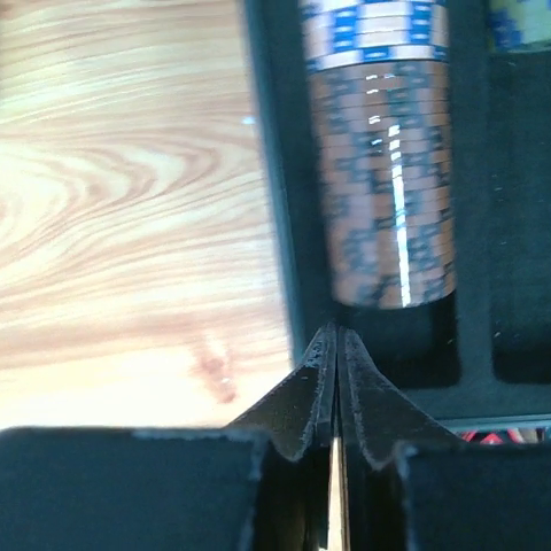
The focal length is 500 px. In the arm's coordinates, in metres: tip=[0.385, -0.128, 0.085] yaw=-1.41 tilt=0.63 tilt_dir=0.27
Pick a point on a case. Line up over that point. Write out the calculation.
Case: at (520, 355)
Spot straight below the gripper: (342, 316)
Error right in the image ≈ 0.065 m
Error up in the image ≈ -0.018 m
Image right, in the arm's axes = (cos(yaw), sin(yaw)) = (cos(-1.41), sin(-1.41)) = (0.160, -0.987)
Image up, in the arm's axes = (-sin(yaw), cos(yaw)) = (0.987, 0.160)
Move = error right × image right + error up × image up = 0.065 × (0.160, -0.987) + (-0.018) × (0.987, 0.160) = (-0.007, -0.067) m
New position = tip + move = (0.385, -0.128) + (-0.007, -0.067) = (0.378, -0.195) m
Length of the move = √((-0.007)² + (-0.067)²) = 0.067 m
Lined up already (within 0.02 m)? 0.067 ≥ 0.02, so no
